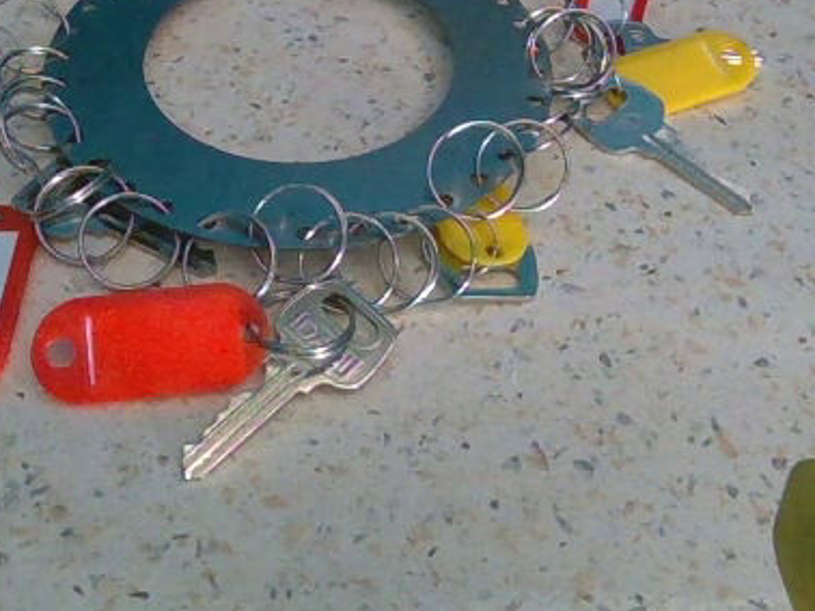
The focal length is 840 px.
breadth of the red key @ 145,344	0.9 inches.
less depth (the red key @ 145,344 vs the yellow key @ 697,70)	The red key.
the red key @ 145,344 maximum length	1.9 inches.
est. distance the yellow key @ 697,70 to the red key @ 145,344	6.8 inches.
